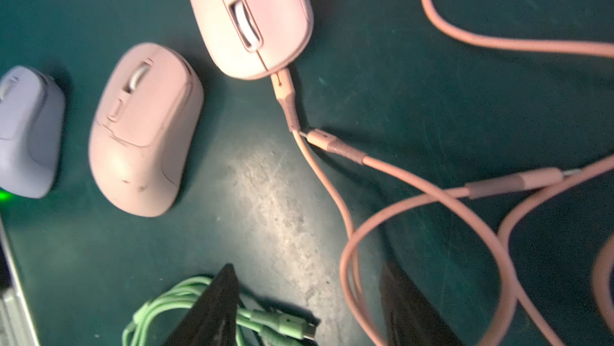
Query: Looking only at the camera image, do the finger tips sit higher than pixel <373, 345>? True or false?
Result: True.
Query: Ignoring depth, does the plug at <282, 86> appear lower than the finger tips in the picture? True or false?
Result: False.
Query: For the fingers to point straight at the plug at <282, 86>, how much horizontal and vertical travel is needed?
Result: 12 millimeters to the left and 51 millimeters up.
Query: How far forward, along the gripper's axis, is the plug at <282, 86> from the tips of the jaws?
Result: About 69 millimeters.
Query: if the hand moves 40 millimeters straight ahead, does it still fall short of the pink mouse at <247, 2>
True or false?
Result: True.
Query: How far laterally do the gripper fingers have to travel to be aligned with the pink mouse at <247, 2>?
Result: 25 millimeters to the left.
